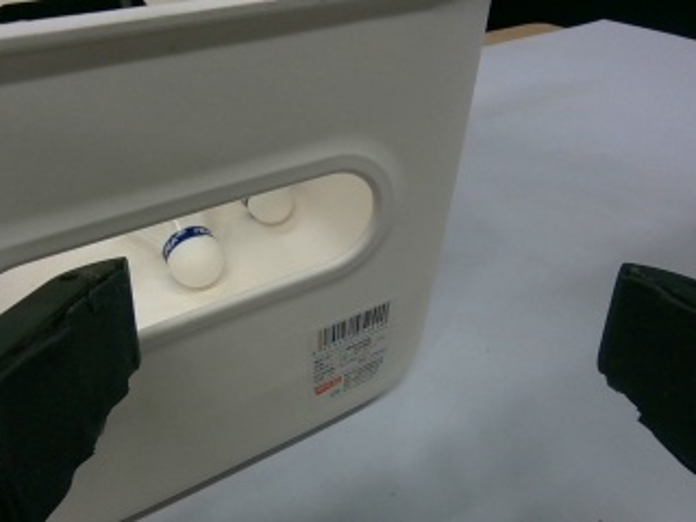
depth of the point at x=222, y=453	153 millimeters
the point at x=103, y=253 range from camera	253 millimeters
camera-to-point at x=231, y=153 distance	94 millimeters
depth reading for the point at x=331, y=135	106 millimeters
